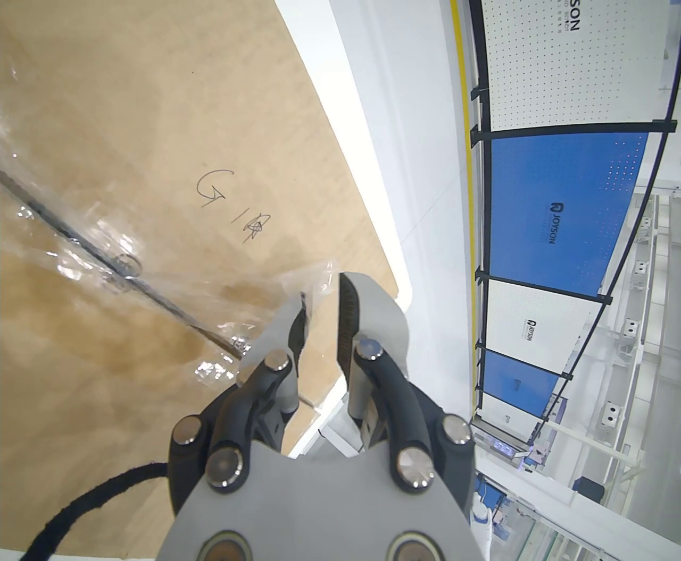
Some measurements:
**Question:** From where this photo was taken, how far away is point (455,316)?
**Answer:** ~2.68 m

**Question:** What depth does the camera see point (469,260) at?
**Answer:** ~2.54 m

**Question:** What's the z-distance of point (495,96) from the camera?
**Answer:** ~1.73 m

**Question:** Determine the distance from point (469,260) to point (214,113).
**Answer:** ~2.83 m

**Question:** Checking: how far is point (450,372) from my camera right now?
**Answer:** ~3.08 m

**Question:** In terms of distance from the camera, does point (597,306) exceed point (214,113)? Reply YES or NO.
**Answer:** YES

